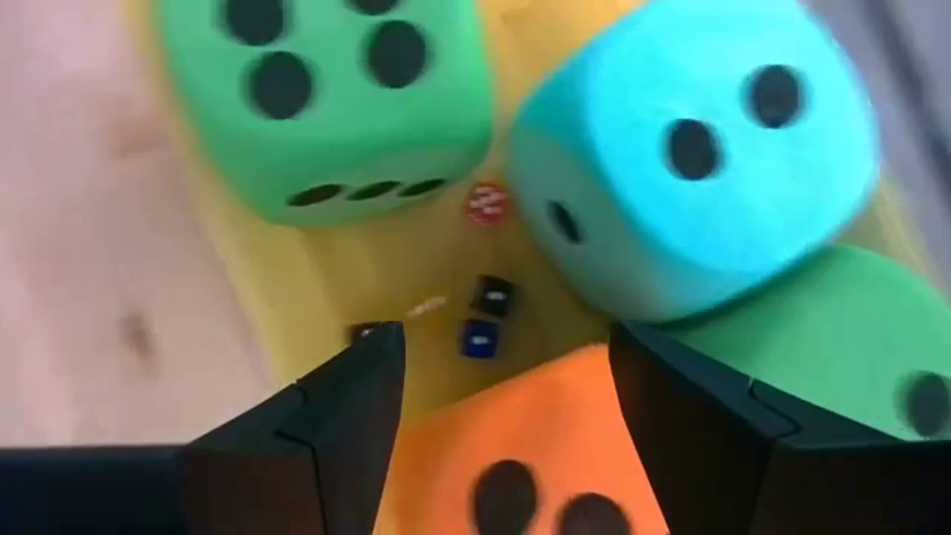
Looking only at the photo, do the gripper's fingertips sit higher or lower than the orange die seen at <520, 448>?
higher

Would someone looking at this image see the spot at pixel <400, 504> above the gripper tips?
no

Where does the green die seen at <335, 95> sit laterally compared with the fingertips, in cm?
4.4 cm left

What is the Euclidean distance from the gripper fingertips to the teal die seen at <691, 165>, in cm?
6.4 cm

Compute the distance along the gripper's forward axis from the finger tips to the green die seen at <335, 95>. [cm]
2.6 cm

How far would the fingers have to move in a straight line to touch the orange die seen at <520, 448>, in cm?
2.4 cm

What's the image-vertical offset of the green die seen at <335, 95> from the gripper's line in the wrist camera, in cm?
5.3 cm up

